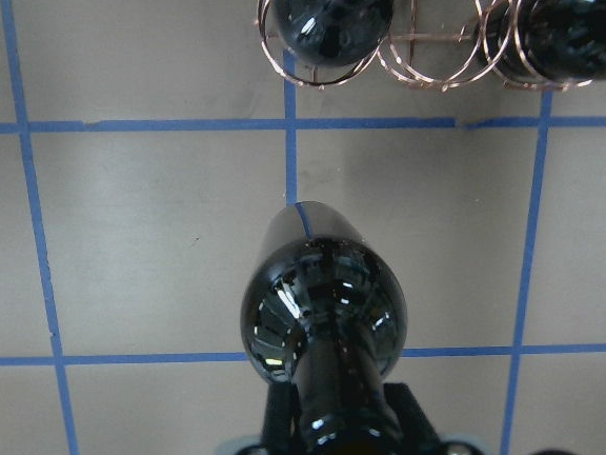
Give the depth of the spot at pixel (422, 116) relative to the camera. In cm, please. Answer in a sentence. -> The camera sees the spot at pixel (422, 116) at a depth of 45.4 cm.
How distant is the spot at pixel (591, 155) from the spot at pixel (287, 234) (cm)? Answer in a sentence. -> The distance of the spot at pixel (287, 234) from the spot at pixel (591, 155) is about 37.0 cm.
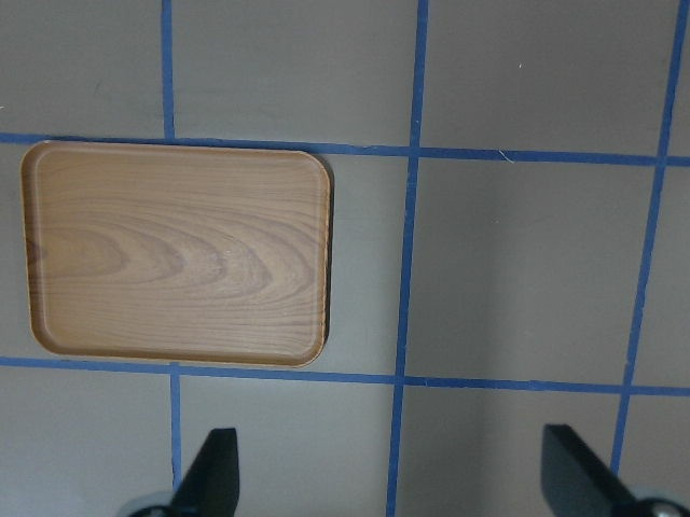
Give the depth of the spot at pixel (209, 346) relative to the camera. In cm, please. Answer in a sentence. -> The camera sees the spot at pixel (209, 346) at a depth of 53.2 cm.
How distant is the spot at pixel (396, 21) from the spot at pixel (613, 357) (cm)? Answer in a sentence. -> The distance of the spot at pixel (613, 357) from the spot at pixel (396, 21) is about 40.7 cm.
